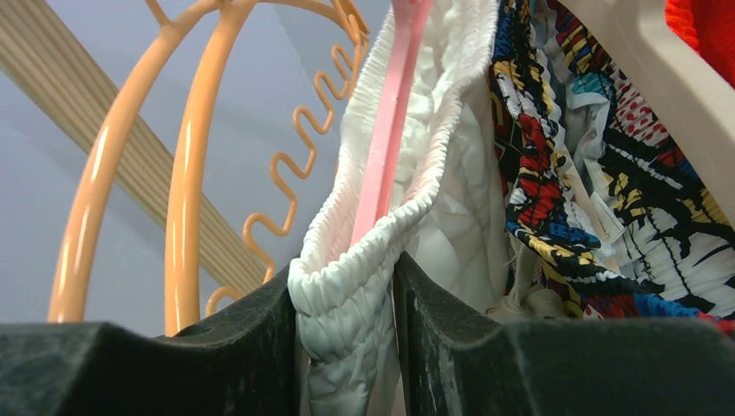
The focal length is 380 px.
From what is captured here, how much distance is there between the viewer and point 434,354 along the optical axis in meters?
0.06

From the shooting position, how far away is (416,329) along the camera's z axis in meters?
0.08

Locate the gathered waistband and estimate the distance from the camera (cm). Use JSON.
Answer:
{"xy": [347, 295], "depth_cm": 10.1}

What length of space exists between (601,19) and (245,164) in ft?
1.76

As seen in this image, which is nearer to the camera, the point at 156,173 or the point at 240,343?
the point at 240,343

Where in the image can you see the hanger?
(387, 139)

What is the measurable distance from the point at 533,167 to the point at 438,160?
5.4cm

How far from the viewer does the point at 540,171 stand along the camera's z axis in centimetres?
16.1

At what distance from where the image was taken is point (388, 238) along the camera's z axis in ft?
0.37

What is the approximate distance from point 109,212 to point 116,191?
0.03 m

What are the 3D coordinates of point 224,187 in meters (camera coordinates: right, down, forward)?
(-0.219, -0.034, 0.565)

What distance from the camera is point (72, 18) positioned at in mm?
375

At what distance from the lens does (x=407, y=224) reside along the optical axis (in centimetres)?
11.8

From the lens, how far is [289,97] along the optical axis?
24.83 inches

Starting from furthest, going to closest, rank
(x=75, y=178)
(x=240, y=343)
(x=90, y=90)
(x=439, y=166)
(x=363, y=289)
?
1. (x=75, y=178)
2. (x=90, y=90)
3. (x=439, y=166)
4. (x=363, y=289)
5. (x=240, y=343)

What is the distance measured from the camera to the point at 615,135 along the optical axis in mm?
204

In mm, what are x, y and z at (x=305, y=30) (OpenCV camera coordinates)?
(-102, -287, 596)

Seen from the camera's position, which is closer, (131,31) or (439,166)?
(439,166)

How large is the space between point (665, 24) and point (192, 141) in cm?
15.9
